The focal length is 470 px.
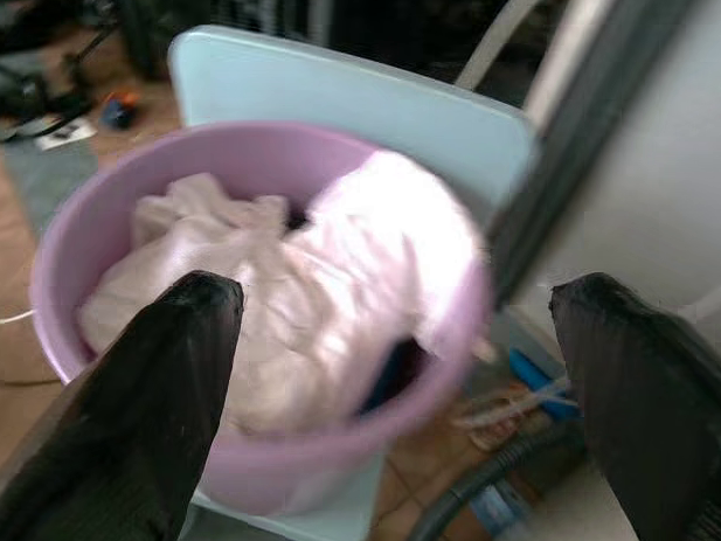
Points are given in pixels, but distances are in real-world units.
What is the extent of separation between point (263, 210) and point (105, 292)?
164mm

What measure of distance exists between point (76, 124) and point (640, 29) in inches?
52.64

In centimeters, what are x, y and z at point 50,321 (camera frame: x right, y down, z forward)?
(-19.1, 3.2, 29.0)

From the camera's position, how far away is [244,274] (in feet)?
1.302

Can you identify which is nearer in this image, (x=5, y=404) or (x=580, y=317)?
(x=580, y=317)

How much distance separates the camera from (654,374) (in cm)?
7.1

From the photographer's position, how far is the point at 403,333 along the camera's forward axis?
0.398 meters

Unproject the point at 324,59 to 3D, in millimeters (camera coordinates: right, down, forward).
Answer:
(-33, -193, 427)

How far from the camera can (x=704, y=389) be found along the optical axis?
0.065m

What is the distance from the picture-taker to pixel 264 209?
18.16 inches

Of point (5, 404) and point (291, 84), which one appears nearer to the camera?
point (291, 84)

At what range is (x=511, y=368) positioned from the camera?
945mm

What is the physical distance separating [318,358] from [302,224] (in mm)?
188

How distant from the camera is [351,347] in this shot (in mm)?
375

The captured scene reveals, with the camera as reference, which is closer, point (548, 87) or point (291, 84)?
point (291, 84)

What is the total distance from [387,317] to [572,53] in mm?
563

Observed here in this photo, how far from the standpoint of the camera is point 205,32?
432mm

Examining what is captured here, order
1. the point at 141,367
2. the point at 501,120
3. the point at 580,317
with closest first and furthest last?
the point at 141,367 → the point at 580,317 → the point at 501,120

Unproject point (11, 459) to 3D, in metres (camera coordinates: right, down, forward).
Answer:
(-0.043, 0.023, 0.058)

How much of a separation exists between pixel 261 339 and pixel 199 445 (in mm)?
283

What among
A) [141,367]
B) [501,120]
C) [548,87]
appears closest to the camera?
[141,367]

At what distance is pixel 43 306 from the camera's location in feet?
0.963

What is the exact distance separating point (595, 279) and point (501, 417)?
2.851 feet
